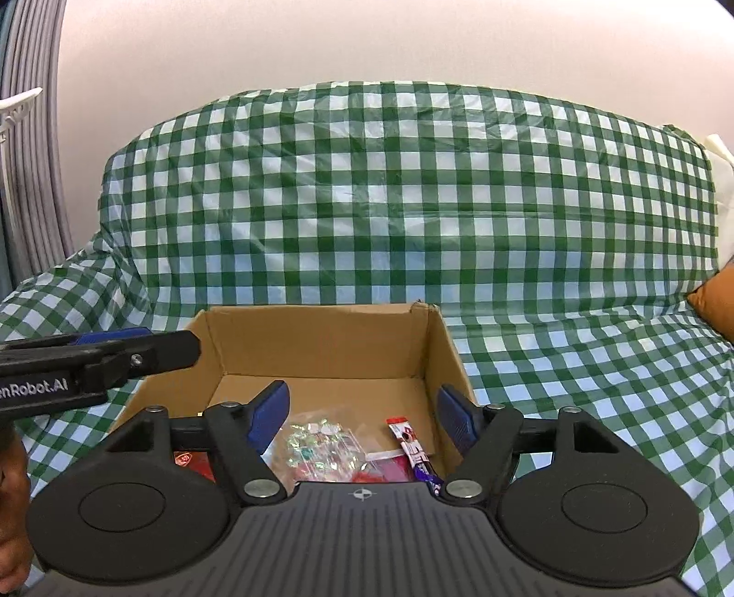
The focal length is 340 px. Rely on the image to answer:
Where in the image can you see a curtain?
(27,137)

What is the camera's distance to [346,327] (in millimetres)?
394

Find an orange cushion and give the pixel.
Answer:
(715, 307)

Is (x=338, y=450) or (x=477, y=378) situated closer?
(x=338, y=450)

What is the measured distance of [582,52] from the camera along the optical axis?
52.5 cm

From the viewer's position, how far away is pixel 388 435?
13.23 inches

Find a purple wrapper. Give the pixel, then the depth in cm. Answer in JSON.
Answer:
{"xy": [424, 473], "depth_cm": 28.0}

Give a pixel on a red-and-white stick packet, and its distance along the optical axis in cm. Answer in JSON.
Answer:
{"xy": [408, 441], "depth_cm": 31.8}

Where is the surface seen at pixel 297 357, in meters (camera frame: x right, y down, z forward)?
(-0.083, 0.061, 0.417)

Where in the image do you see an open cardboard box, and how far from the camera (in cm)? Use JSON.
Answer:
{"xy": [320, 340], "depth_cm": 40.4}

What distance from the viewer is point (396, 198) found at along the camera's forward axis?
0.56 meters

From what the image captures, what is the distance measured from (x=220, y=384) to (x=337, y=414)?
168 mm

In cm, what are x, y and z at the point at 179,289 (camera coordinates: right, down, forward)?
(-35.8, -3.8, 59.5)

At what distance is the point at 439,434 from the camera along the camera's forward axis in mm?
325

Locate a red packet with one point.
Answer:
[192,462]

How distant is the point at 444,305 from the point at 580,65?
27.34 inches

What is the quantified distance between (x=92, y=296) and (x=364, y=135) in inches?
22.10

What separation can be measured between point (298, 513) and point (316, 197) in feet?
1.82

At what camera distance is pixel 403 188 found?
55.2cm

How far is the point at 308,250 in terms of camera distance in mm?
575

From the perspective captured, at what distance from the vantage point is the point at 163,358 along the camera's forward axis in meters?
0.12

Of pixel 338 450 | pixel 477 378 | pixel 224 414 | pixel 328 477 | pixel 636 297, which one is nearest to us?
pixel 224 414

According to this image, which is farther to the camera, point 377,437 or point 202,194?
point 202,194
